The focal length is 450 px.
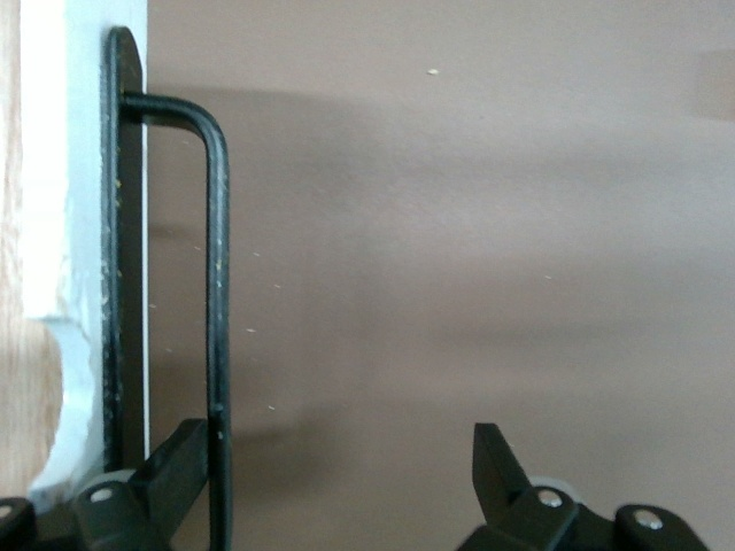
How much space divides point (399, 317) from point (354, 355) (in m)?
0.041

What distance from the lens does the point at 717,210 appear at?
36.2 centimetres

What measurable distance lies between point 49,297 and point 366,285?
0.214 meters

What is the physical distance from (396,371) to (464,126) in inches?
7.19

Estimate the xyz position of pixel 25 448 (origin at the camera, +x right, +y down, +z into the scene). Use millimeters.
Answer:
(-97, 47, 124)

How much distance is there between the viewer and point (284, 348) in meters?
0.301

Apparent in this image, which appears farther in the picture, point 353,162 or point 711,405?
point 711,405

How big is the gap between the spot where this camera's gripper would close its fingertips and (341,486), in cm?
16.7

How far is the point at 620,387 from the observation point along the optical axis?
1.141 feet

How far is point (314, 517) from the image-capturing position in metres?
0.307

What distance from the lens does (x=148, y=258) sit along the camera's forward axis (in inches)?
11.10

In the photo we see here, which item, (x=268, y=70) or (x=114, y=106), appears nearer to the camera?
(x=114, y=106)

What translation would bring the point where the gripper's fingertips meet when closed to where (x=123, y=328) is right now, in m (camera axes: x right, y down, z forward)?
(-0.066, -0.047, -0.028)

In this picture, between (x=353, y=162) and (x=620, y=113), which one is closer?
(x=353, y=162)

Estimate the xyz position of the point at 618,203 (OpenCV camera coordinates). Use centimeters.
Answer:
(19.3, -6.0, 34.5)

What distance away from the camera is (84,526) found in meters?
0.094

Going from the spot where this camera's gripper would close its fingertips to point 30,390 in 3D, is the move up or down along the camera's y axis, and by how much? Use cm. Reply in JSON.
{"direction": "up", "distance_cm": 3.1}

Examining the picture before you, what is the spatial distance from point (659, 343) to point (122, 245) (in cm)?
38.2

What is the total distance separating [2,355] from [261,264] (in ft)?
0.582

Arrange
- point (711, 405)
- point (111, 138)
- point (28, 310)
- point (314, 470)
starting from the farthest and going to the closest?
point (711, 405), point (314, 470), point (111, 138), point (28, 310)

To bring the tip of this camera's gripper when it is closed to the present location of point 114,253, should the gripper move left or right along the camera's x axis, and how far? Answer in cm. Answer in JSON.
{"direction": "left", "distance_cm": 6.7}

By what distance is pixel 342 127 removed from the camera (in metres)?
0.305

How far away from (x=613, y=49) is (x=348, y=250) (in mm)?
261

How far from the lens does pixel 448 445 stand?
32.4 cm

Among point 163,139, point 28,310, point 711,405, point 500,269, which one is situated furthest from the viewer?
point 711,405

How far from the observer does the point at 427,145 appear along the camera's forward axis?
0.317 m

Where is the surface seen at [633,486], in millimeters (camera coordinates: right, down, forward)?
(209, 164, 351)
